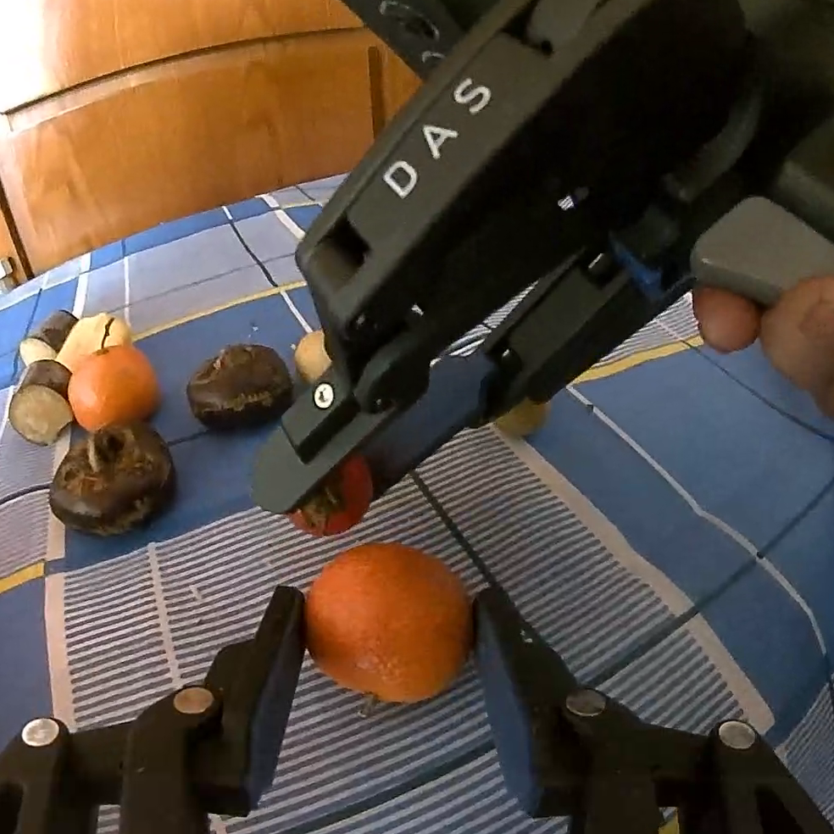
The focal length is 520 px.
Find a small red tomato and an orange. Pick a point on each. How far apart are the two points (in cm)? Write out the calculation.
Small red tomato: at (340, 503), depth ≈ 13.5 cm
Orange: at (387, 614), depth ≈ 10.4 cm
Difference across the image ≈ 2.4 cm
Depth difference = 13.5 - 10.4 = 3.1 cm
Straight-line distance = sqrt(difference across the image^2 + depth difference^2) = sqrt(2.4^2 + 3.1^2) = 3.9 cm
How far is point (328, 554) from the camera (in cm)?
15.9
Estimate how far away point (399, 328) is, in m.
0.088
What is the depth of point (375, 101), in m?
0.458
